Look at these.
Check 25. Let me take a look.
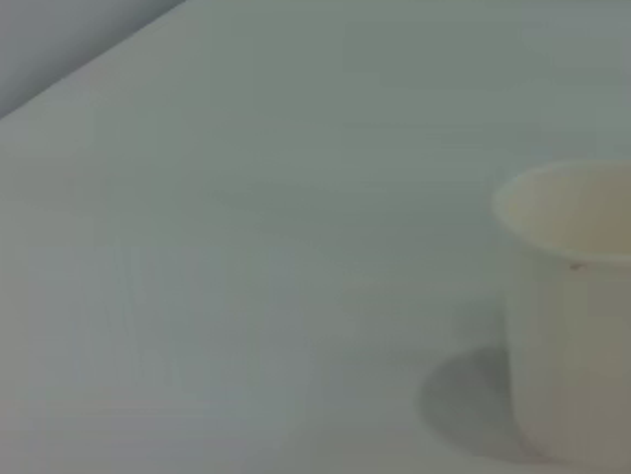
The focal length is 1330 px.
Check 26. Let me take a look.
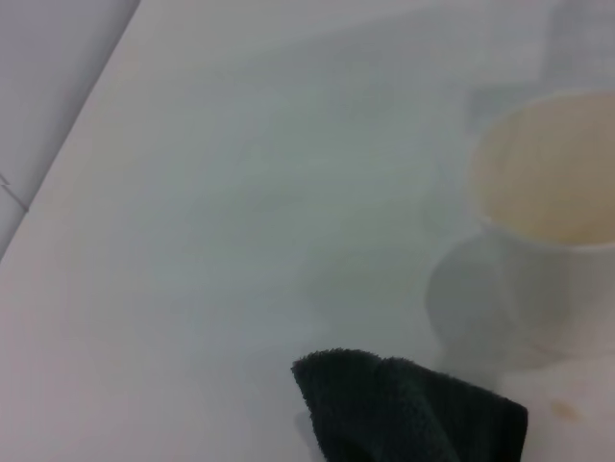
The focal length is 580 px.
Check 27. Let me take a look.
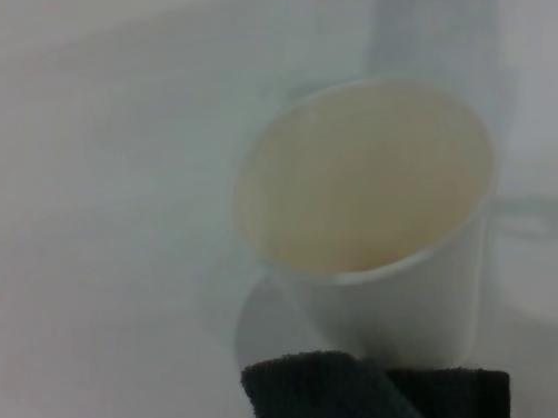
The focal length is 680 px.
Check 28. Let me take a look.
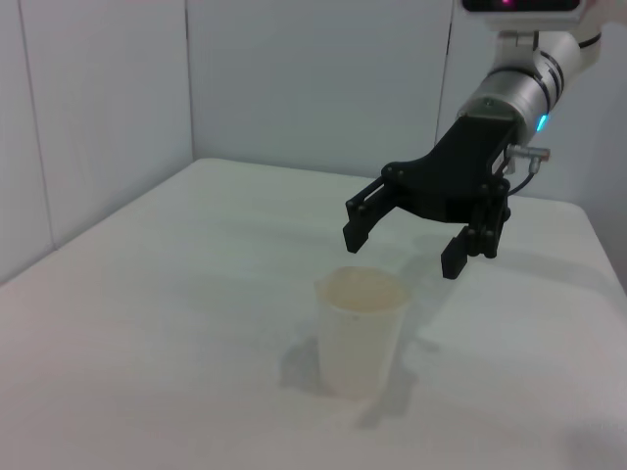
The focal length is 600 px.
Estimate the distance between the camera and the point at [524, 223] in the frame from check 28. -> about 80.6 centimeters
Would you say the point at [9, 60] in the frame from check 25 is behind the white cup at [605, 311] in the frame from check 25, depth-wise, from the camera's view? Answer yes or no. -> yes
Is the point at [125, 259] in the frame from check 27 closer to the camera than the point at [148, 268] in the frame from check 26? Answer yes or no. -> yes
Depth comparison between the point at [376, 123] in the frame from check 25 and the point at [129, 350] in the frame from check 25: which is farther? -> the point at [376, 123] in the frame from check 25
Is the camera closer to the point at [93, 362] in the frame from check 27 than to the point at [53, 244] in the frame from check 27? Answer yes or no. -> yes
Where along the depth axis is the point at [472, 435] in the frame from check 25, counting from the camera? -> about 44.4 centimeters
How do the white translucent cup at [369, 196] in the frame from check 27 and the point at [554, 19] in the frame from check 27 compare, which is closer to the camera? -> the white translucent cup at [369, 196] in the frame from check 27
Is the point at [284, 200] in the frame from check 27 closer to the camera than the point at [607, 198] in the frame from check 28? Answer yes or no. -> yes
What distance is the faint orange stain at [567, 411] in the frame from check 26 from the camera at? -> about 22.3 centimeters
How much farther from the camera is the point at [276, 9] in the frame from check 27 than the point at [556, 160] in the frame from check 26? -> 17.0 centimeters
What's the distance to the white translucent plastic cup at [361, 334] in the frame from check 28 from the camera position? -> about 41.2 centimeters
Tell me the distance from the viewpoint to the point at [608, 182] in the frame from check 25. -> about 44.0 centimeters
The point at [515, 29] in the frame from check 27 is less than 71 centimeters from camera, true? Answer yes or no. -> yes
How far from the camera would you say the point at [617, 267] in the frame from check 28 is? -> about 88.4 centimeters
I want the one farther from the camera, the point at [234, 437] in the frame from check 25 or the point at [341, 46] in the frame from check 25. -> the point at [341, 46] in the frame from check 25
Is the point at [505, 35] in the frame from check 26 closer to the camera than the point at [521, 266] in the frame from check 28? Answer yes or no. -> yes
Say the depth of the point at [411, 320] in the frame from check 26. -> about 26.9 centimeters
